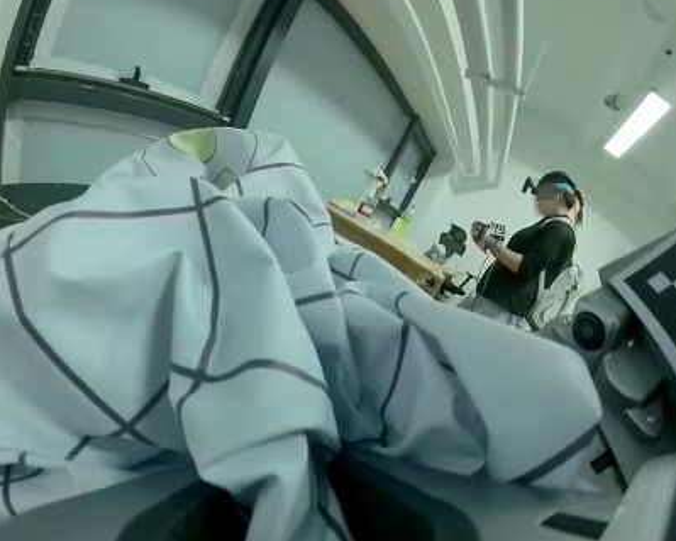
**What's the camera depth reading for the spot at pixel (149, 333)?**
8 centimetres.

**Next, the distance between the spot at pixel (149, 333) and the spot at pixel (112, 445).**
5 centimetres.

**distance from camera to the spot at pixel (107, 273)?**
8 centimetres.

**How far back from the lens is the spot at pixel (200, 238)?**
10 centimetres.

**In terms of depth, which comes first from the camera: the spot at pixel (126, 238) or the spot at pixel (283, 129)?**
The spot at pixel (126, 238).

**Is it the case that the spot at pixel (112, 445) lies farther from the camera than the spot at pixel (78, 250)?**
No.

